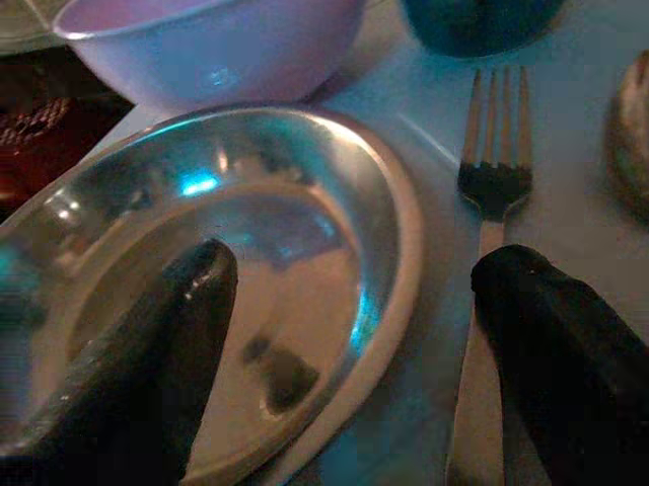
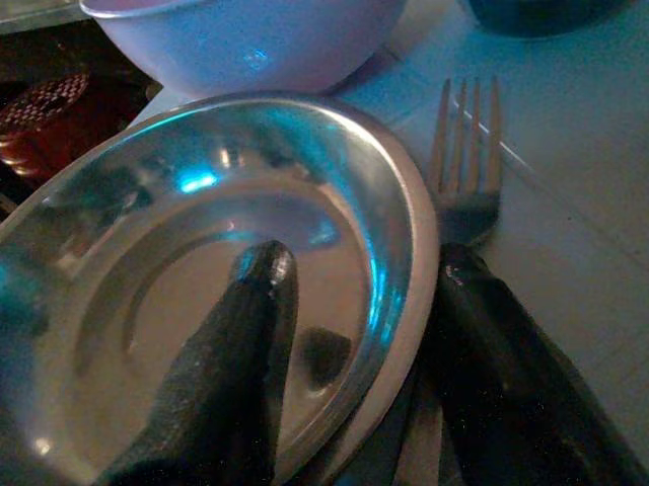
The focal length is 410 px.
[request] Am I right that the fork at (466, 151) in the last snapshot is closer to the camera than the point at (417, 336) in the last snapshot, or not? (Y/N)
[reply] N
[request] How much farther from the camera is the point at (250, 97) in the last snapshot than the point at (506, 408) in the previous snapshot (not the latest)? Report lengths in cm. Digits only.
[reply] 6.5
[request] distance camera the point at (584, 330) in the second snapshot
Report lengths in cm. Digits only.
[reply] 8.9
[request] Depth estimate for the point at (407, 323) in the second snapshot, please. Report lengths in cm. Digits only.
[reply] 7.7
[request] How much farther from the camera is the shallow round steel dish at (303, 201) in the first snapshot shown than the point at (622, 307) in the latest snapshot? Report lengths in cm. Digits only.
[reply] 5.7
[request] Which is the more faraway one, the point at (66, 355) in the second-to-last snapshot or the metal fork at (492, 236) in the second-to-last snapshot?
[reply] point at (66, 355) in the second-to-last snapshot
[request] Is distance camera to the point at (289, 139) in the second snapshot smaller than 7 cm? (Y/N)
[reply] N
